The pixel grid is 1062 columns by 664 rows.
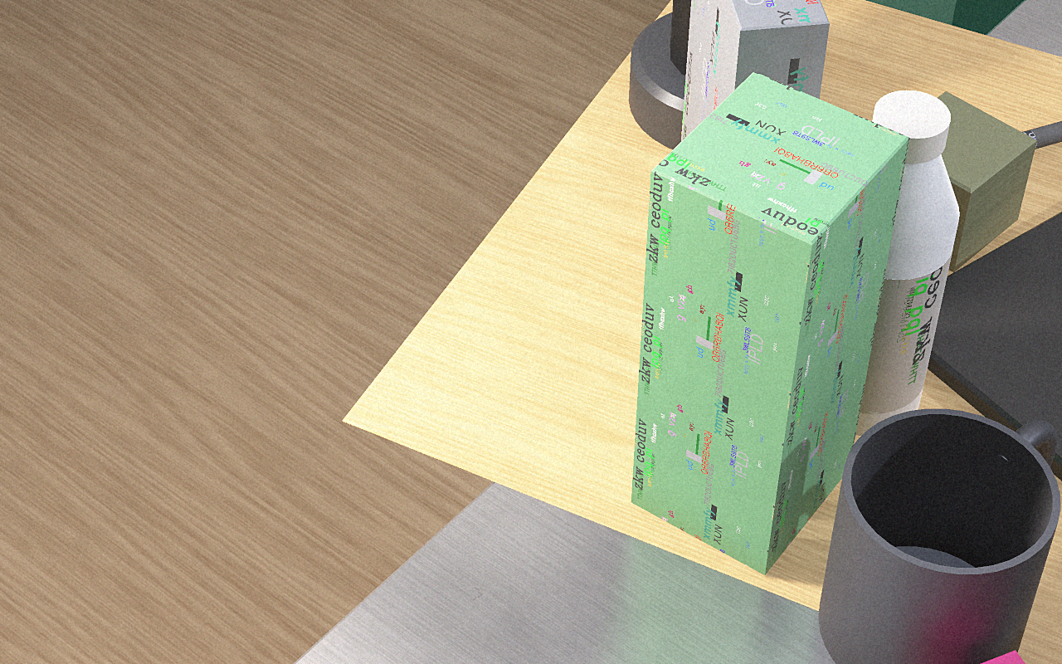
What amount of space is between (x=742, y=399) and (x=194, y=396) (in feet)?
4.320

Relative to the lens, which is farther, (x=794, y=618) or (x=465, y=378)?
(x=465, y=378)

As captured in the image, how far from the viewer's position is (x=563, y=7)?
8.077 feet

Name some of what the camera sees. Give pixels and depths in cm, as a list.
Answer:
- box (760, 314): 71.3 cm

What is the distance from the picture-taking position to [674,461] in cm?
79.9

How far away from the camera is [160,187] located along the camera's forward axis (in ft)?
7.282

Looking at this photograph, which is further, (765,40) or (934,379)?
(934,379)

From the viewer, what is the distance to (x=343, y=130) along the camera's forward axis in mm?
2291

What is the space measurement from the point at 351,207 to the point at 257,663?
24.46 inches

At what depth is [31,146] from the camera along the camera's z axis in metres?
2.270

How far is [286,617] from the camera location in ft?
5.903

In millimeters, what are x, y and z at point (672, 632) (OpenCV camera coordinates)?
(58, 122, 790)

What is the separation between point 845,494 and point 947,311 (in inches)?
7.97

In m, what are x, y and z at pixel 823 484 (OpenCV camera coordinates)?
(0.124, 0.065, 0.824)

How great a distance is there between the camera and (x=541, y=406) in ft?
2.877

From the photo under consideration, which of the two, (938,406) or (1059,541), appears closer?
(1059,541)

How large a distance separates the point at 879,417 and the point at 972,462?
0.089 metres

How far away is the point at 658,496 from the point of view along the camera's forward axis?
82.2 cm
